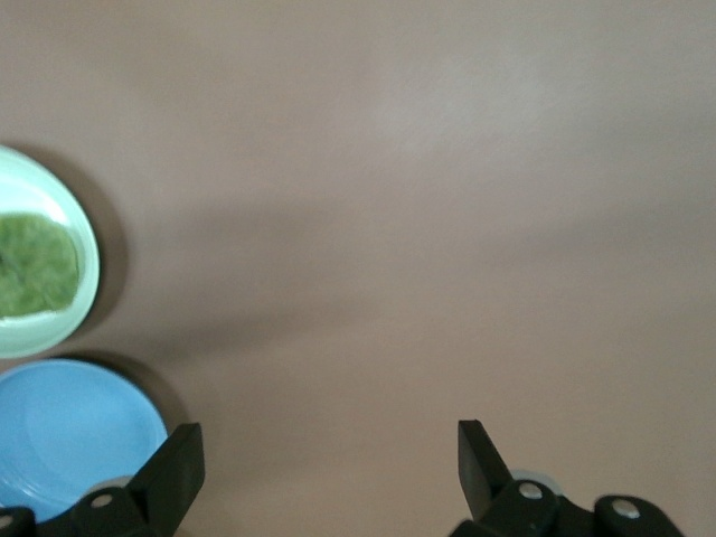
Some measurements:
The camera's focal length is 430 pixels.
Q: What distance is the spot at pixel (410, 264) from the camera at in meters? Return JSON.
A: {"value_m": 0.436}
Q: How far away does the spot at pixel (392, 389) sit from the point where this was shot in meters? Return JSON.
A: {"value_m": 0.468}
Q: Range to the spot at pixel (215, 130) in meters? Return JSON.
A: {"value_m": 0.398}
